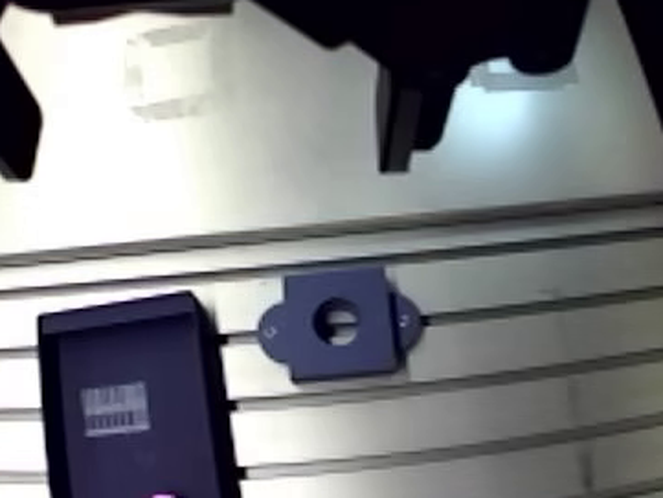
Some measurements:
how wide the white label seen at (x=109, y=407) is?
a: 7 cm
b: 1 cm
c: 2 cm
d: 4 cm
d
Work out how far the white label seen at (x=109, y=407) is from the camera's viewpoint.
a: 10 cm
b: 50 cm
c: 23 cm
b
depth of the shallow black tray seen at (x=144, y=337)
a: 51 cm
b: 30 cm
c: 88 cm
a
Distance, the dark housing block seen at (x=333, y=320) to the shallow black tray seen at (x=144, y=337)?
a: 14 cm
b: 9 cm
a
